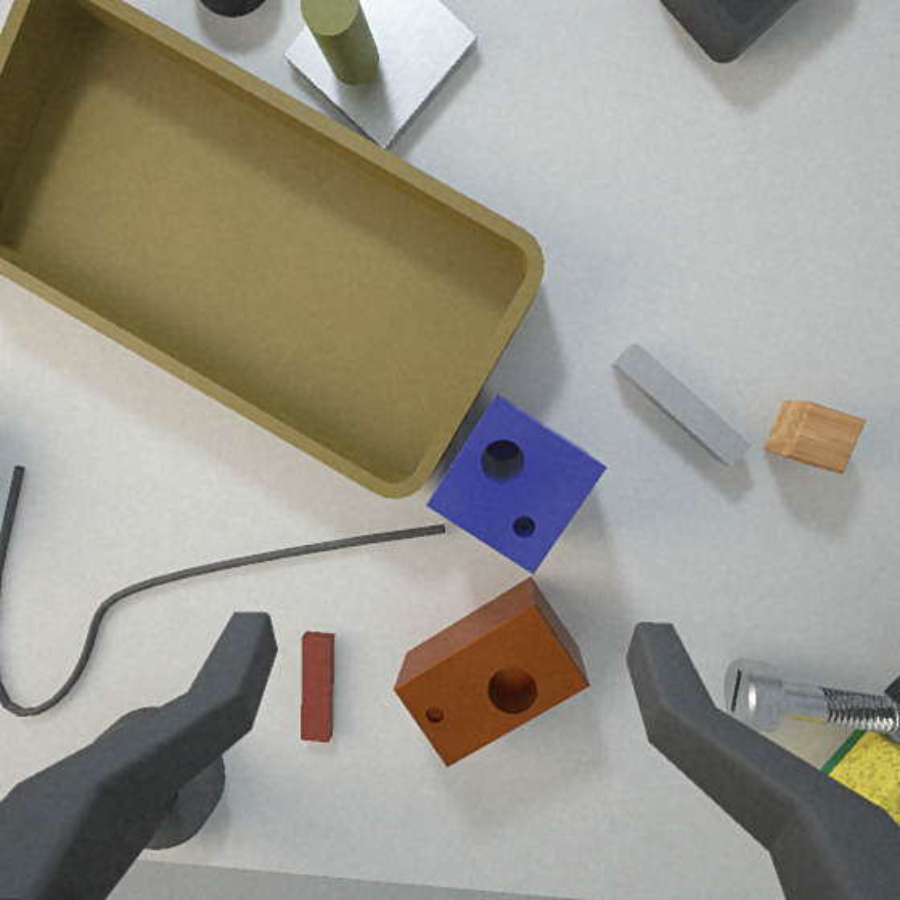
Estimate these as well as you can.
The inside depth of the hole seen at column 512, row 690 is 2.1 cm.
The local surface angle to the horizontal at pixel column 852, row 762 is 88°.
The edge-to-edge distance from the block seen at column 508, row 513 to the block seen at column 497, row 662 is 2.6 cm.
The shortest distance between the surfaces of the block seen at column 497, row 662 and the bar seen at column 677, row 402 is 12.4 cm.
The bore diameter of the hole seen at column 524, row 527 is 1.1 cm.
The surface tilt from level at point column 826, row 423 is 0°.
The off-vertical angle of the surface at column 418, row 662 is 0°.
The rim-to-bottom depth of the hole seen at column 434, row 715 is 0.5 cm.
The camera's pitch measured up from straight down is 8°.
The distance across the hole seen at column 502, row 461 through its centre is 2.1 cm.
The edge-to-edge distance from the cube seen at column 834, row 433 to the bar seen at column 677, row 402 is 1.3 cm.
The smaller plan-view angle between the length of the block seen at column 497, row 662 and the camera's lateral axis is 34°.
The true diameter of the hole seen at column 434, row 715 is 1.0 cm.
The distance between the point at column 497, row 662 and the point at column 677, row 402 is 17.3 cm.
